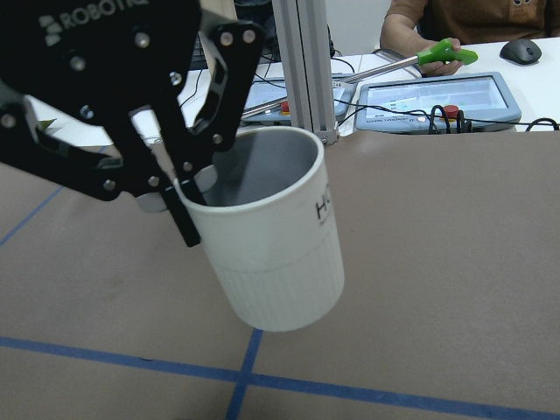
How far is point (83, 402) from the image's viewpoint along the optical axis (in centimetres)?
33.7

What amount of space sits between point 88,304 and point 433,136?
49.5cm

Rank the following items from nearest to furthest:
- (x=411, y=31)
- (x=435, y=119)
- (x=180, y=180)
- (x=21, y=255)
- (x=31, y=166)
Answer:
(x=31, y=166) < (x=180, y=180) < (x=21, y=255) < (x=435, y=119) < (x=411, y=31)

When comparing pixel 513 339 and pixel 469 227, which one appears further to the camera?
pixel 469 227

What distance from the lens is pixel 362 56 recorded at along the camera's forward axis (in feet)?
3.942

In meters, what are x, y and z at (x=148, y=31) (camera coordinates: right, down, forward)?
(-0.053, -0.071, 0.162)

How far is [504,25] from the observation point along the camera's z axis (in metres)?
1.236

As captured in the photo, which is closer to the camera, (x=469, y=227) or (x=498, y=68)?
(x=469, y=227)

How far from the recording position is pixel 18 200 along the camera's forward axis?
630 mm

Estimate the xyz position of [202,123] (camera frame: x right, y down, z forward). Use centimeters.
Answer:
(-3.8, -4.1, 19.3)

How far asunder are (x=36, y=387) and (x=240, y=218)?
11.84 inches

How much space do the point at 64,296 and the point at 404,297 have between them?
1.175 ft

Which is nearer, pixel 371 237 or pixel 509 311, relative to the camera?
pixel 509 311

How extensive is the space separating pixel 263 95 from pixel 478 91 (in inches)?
18.93

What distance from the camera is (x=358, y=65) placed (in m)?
1.143

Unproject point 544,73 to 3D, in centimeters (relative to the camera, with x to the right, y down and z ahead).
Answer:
(59.9, -30.9, 91.6)

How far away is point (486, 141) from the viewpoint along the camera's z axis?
549 millimetres

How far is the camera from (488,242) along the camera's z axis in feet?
1.331

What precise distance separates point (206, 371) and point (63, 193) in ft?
1.391

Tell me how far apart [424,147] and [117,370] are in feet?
1.516

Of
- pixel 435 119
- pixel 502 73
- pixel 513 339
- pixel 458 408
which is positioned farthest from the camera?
pixel 502 73

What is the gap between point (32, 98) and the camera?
16.7 cm

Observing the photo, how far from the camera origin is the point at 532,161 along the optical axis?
0.498 metres
